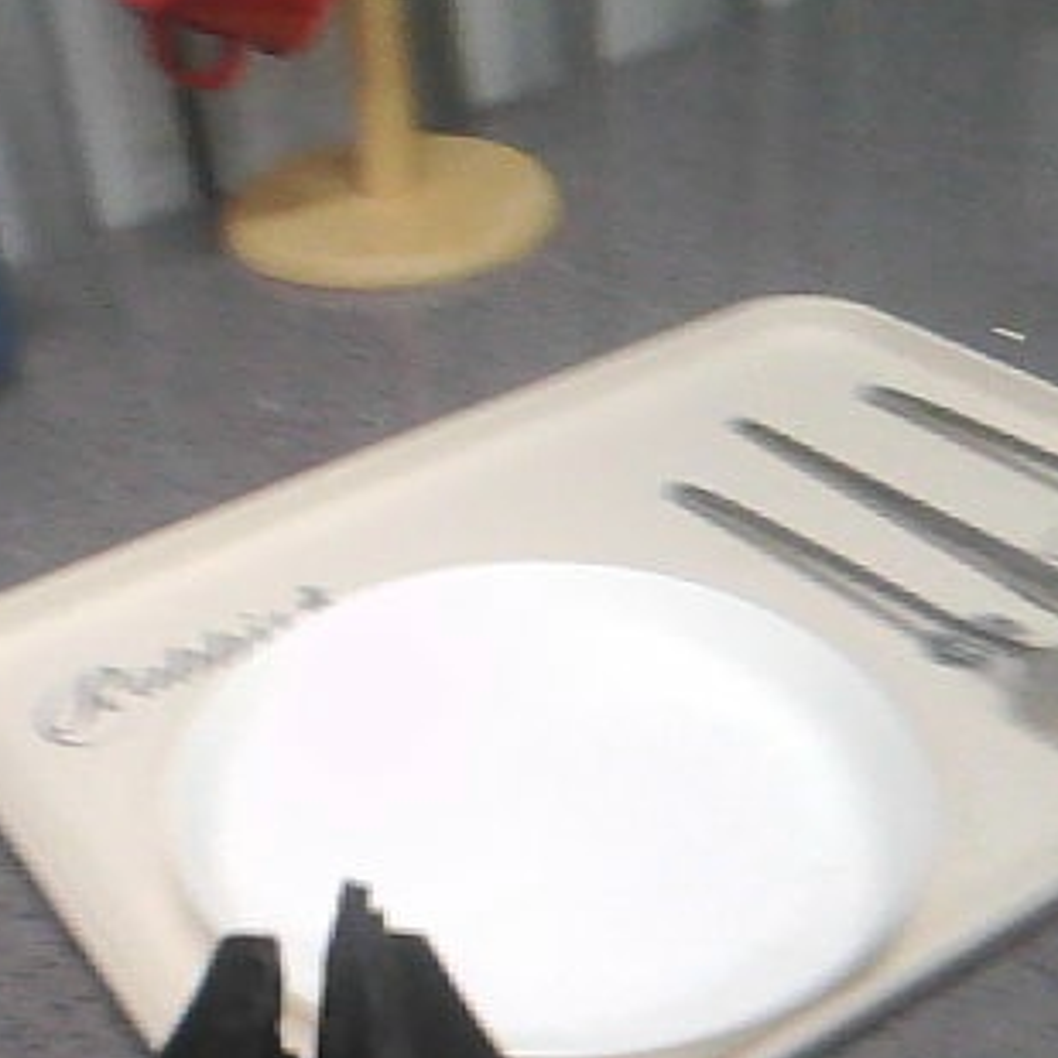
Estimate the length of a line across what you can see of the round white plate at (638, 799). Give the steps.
Physical size: about 18.3 cm
Edges: (205, 696), (899, 921)
Apparent size = sqrt((899 - 205)^2 + (921 - 696)^2) = 730 px
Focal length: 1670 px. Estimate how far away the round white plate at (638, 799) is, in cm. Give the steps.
Depth = focal length * physical size / apparent size = 1670 * 18.3 / 730 = 41.9 cm
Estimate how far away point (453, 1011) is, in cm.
10.5
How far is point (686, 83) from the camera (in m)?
0.858
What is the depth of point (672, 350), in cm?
61.2
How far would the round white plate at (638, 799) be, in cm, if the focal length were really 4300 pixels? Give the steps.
Depth = focal length * physical size / apparent size = 4300 * 18.3 / 730 = 107.8 cm
